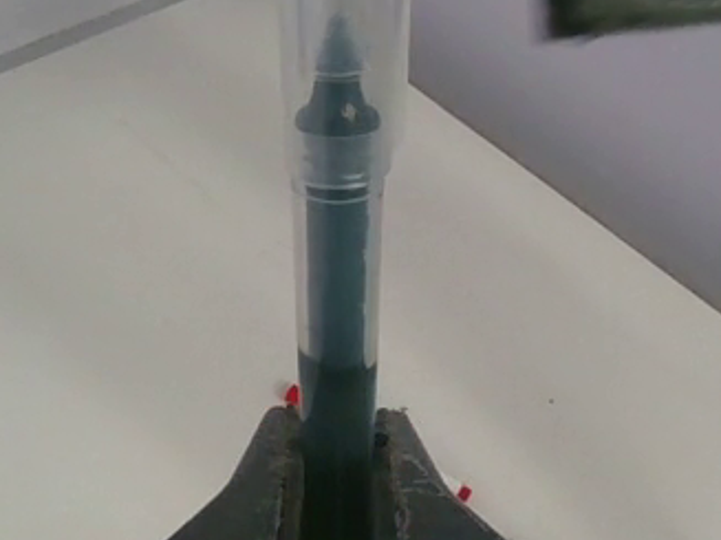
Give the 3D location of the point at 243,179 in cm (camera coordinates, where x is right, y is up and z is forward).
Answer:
(-8.4, 6.4, 68.4)

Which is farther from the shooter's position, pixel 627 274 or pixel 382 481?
pixel 627 274

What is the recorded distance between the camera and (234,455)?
0.535 m

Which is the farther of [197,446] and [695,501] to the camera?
[695,501]

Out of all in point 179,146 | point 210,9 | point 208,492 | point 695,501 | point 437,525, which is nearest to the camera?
point 437,525

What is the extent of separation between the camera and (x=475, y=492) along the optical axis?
550 millimetres

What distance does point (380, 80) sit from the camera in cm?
9.3

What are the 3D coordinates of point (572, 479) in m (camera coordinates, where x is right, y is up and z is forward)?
(0.128, -0.127, 0.569)

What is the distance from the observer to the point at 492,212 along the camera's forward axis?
0.711m

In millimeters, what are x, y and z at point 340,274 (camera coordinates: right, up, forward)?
(-2, -1, 102)

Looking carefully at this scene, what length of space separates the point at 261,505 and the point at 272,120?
2.127ft

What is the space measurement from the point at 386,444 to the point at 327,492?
18mm

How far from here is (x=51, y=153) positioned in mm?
664

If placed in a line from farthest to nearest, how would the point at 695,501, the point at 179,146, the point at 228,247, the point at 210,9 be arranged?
the point at 210,9 > the point at 179,146 > the point at 228,247 > the point at 695,501

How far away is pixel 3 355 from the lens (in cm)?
54.9

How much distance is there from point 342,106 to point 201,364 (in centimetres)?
49.3

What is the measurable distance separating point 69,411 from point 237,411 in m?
0.095

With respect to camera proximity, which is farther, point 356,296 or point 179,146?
point 179,146

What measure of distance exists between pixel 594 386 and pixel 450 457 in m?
0.121

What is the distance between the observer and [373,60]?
0.301 ft

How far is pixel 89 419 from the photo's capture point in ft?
1.744

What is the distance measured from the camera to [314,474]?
0.117 metres

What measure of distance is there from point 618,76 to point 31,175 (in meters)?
0.436
